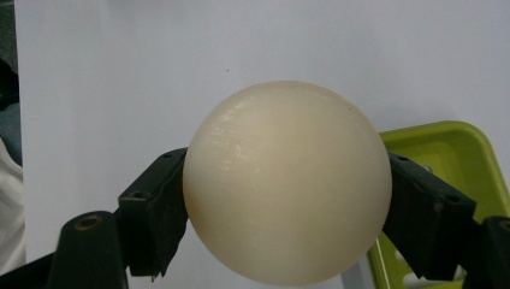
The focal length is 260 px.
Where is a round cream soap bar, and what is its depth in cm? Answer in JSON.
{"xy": [288, 177], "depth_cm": 7.0}
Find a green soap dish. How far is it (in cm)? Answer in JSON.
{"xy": [446, 146], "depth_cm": 18.4}
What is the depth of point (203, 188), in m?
0.08
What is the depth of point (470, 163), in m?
0.17
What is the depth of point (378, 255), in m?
0.16
